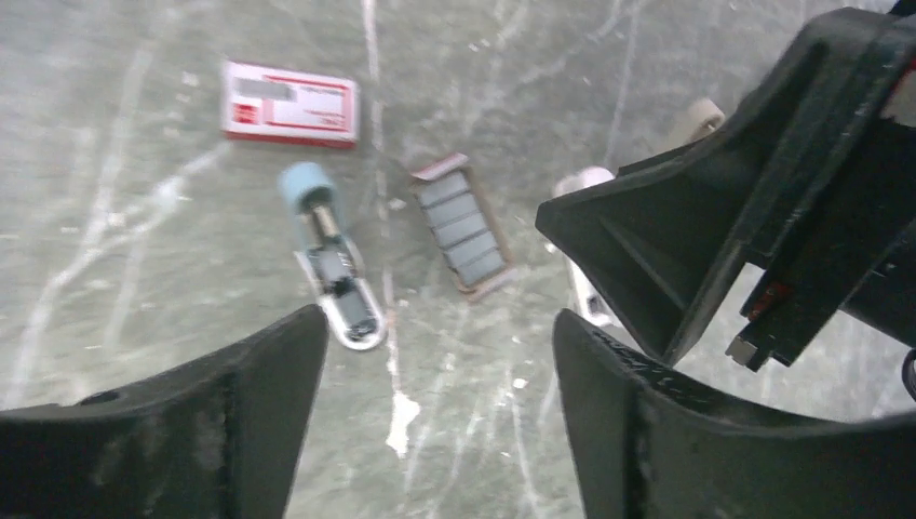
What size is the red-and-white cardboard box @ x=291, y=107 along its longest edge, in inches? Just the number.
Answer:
2.7
